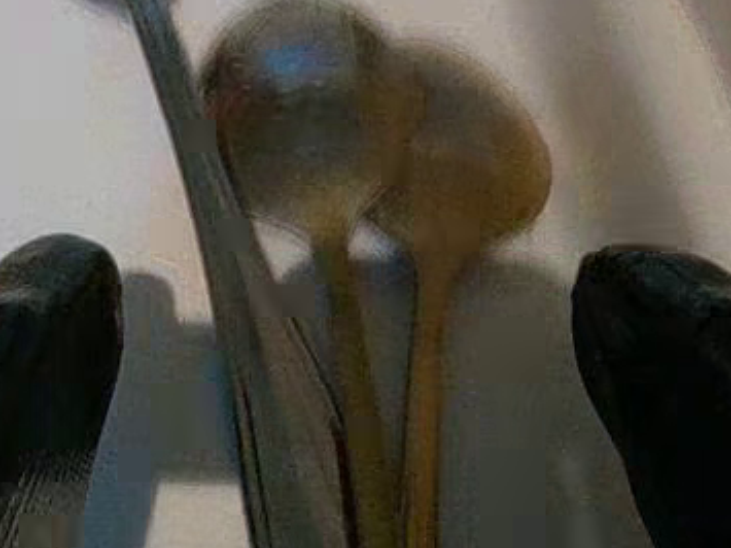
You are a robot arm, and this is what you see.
Give me the range from the camera to the spot at pixel x=493, y=538.
1. 1.1 cm
2. 5.2 cm
3. 2.4 cm
4. 11.3 cm
Answer:
4
Is the silver fork near x=209, y=219 farther from the camera than the spot at pixel x=491, y=7, or is it the other way around?
1. the spot at pixel x=491, y=7
2. the silver fork near x=209, y=219
Answer:
1
Between the silver fork near x=209, y=219 and the spot at pixel x=491, y=7, what's the distance?
1. 8.5 cm
2. 13.8 cm
3. 22.3 cm
4. 5.3 cm
Answer:
1
Estimate the camera's range to the spot at pixel x=17, y=266.
1. 33.4 cm
2. 8.6 cm
3. 65.6 cm
4. 17.0 cm
Answer:
2
What distance separates the spot at pixel x=324, y=460 from the camera?
1. 11.5 cm
2. 6.0 cm
Answer:
1
